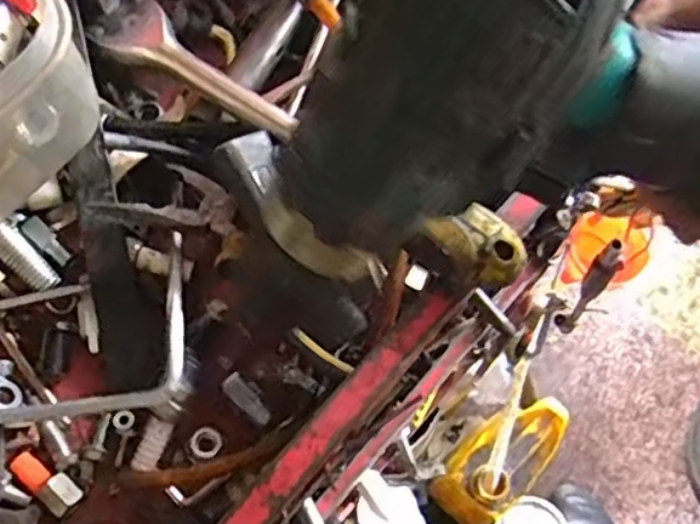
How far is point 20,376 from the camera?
323 millimetres

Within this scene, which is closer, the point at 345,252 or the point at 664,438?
the point at 345,252

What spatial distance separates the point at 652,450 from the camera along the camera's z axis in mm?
1393

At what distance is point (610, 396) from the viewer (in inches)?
56.83

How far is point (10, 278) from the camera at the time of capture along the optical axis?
0.330 metres

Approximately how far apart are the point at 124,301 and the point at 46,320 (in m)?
0.038

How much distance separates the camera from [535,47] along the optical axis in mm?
177

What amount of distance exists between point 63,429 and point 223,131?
0.486 feet

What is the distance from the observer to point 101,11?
13.92 inches

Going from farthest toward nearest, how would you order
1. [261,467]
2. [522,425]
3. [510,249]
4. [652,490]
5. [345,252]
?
[652,490] > [522,425] > [261,467] > [510,249] > [345,252]

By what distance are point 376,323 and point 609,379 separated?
1265 mm

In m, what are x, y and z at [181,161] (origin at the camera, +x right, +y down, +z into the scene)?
(-0.076, -0.045, 0.335)

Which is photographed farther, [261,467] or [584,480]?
[584,480]

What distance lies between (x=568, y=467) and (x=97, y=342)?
1.216m

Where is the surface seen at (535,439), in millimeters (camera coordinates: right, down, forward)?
(268, 257, 1085)

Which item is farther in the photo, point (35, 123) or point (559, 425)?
point (559, 425)

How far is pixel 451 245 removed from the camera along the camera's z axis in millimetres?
274

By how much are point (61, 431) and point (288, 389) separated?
0.098m

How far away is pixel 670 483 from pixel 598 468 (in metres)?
0.127

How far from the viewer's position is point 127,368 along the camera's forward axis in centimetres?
32.1

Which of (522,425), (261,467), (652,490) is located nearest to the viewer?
(261,467)

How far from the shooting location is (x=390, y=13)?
0.180 meters

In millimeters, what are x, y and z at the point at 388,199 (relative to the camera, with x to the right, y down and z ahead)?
(11, -17, 210)
